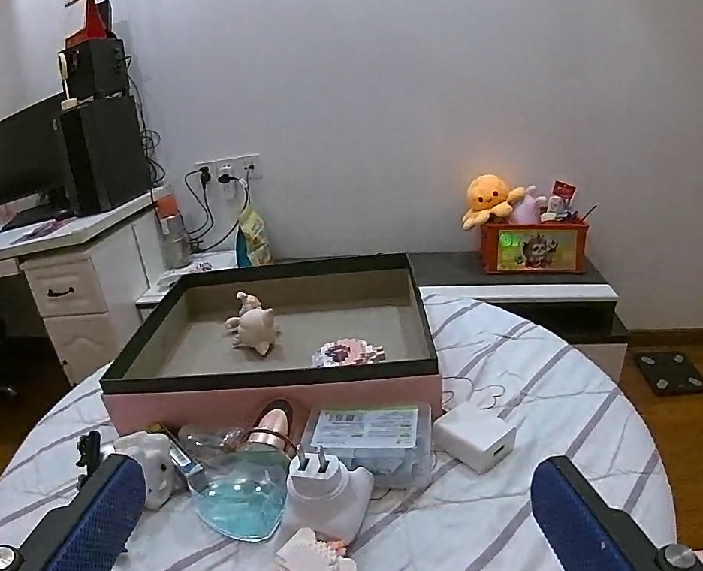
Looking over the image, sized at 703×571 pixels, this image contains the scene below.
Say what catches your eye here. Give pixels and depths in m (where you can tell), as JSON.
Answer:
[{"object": "white plug", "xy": [326, 490], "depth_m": 0.244}, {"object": "low cabinet", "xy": [532, 284], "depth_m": 1.289}, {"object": "clear case", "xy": [367, 438]}, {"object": "pink box", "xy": [270, 397], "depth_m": 0.339}, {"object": "blue heart-shaped bottle", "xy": [239, 509], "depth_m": 0.276}, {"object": "small block model", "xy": [348, 351], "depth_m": 0.407}]

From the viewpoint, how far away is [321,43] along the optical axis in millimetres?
1371

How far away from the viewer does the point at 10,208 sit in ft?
5.59

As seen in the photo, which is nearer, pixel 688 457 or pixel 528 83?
pixel 688 457

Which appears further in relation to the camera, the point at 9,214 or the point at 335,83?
the point at 9,214

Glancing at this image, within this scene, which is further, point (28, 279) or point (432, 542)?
point (28, 279)

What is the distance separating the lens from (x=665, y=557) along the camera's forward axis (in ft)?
0.19

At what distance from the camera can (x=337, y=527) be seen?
24.2 cm

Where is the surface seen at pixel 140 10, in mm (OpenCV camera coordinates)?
(-757, -1038, 1360)

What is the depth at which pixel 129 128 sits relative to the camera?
1413 millimetres

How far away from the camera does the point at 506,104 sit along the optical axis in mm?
1372

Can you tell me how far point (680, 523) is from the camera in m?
0.85

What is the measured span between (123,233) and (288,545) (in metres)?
1.34

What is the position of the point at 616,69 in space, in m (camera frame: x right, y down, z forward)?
(0.889, -0.747, 1.255)

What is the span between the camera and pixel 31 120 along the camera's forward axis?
1.40 meters

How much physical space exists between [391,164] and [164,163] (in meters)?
0.83

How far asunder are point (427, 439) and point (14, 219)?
6.707 feet

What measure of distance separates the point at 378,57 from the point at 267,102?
0.40 m
